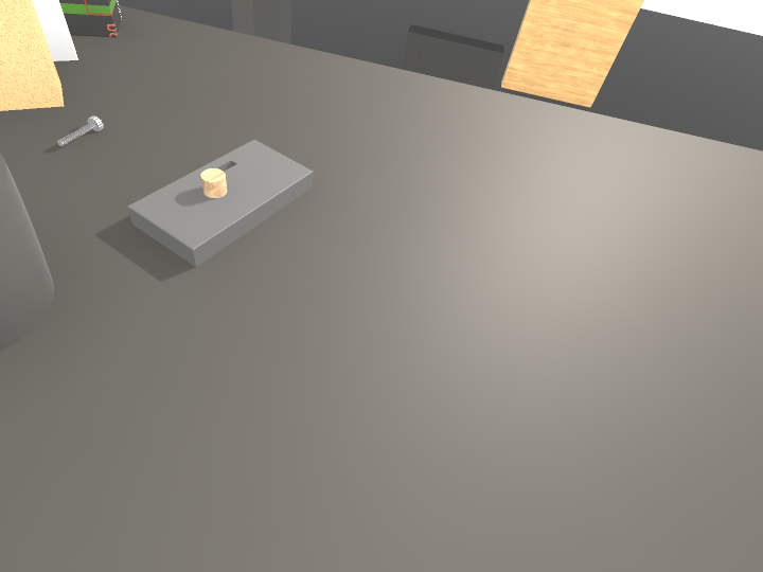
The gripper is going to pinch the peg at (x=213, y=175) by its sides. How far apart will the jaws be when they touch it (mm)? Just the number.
13
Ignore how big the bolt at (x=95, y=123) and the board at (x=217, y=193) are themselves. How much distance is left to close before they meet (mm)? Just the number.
85
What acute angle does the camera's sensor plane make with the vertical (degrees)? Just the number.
47
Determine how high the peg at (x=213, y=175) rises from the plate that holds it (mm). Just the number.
11
